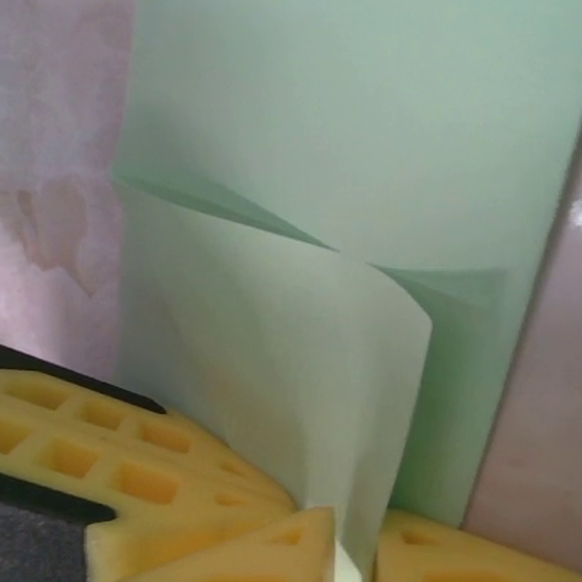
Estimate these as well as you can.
<question>Along the gripper's axis, how far is the paper seen at <330, 120> ahead of the jaws?</question>
<answer>0.9 in</answer>
<question>by how far is the paper seen at <330, 120> above or below the gripper axis in the wrist cam image</question>
<answer>2.4 in up</answer>
